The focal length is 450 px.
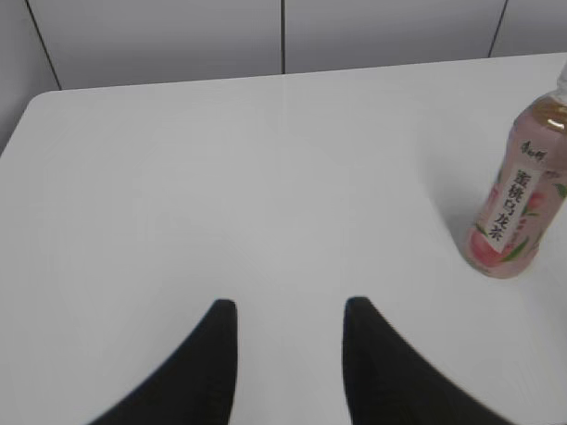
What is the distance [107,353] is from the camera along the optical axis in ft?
1.29

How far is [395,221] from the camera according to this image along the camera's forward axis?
1.658ft

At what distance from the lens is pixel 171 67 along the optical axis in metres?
0.77

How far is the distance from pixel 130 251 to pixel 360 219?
248mm

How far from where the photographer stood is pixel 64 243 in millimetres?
475

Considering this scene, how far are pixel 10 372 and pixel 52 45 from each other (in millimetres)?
547

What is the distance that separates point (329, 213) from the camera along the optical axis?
512 millimetres

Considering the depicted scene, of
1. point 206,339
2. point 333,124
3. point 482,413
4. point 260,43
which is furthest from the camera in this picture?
point 260,43

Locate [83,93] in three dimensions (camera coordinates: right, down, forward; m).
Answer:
(-0.298, -0.177, 0.678)

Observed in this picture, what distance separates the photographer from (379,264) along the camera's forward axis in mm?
463

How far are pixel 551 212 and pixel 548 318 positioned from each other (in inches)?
4.07

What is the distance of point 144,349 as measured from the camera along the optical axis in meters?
0.40

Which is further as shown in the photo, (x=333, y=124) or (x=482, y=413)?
(x=333, y=124)

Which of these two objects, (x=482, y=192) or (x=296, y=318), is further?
(x=482, y=192)

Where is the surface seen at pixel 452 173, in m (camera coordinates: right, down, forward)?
(0.208, -0.048, 0.564)

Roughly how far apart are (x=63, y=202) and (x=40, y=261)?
0.08 metres

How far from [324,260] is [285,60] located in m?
0.46

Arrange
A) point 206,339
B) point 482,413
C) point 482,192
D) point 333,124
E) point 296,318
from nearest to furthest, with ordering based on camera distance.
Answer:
1. point 482,413
2. point 206,339
3. point 296,318
4. point 482,192
5. point 333,124

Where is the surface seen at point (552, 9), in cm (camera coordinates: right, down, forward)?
(46.6, -35.2, 78.8)

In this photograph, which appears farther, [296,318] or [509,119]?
[509,119]

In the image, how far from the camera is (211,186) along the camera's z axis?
1.770ft

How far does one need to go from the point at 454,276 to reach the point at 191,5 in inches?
21.97

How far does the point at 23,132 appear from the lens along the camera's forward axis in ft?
1.99
